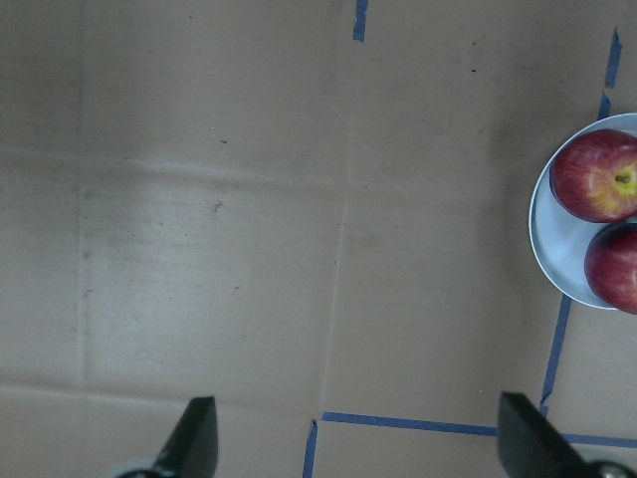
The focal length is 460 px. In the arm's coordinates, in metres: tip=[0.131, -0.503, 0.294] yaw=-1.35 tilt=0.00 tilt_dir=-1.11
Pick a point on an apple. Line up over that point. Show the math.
Apple: pixel (593, 169)
Going straight down, the gripper lands at: (332, 264)
Offset right in the picture: about 0.212 m
Offset up in the picture: about 0.084 m
Picture right, in the arm's axes = (cos(yaw), sin(yaw)) = (cos(-1.35), sin(-1.35)) = (0.219, -0.976)
Picture up, in the arm's axes = (-sin(yaw), cos(yaw)) = (0.976, 0.219)
Move = offset right * picture right + offset up * picture up = 0.212 * (0.219, -0.976) + 0.084 * (0.976, 0.219) = (0.128, -0.189) m
New position = tip + move = (0.131, -0.503) + (0.128, -0.189) = (0.259, -0.692) m
Distance to move = sqrt(0.128^2 + (-0.189)^2) = 0.228 m
Lined up already (within 0.02 m)? 0.228 >= 0.02, so no
